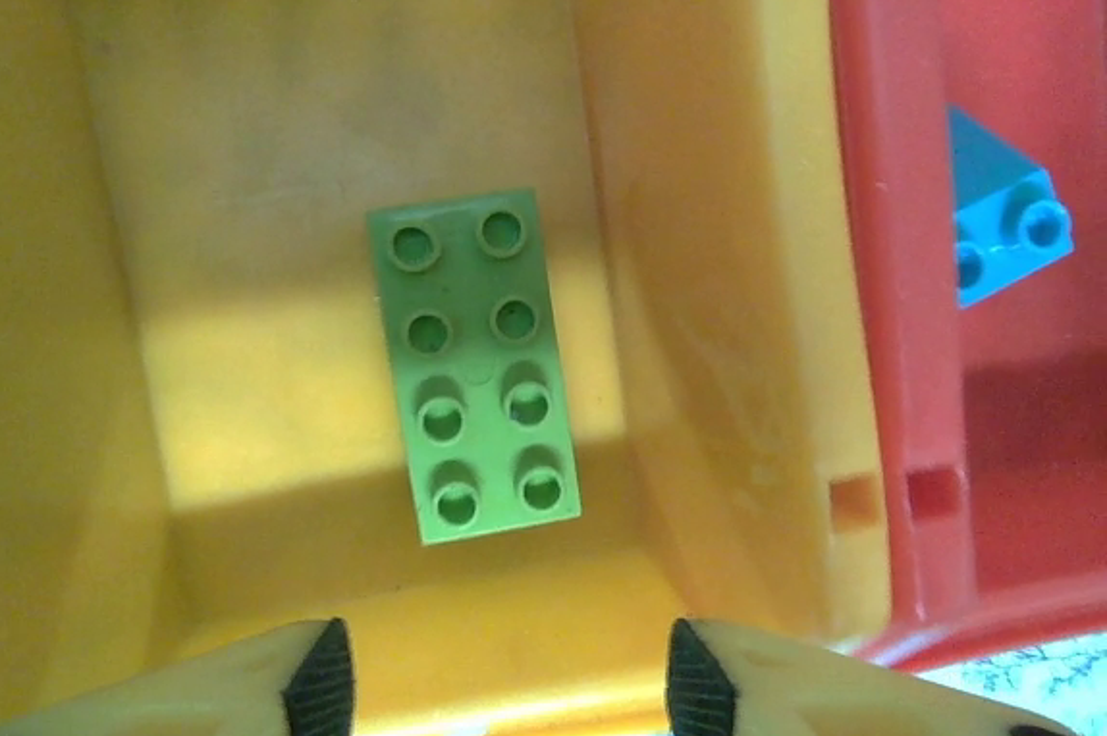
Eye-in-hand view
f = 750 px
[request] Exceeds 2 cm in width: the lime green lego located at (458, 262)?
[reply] yes
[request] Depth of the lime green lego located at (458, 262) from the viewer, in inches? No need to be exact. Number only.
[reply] 5
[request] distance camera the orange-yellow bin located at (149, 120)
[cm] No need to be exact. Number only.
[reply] 15
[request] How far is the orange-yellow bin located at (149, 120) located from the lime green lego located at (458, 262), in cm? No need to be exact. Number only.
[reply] 7
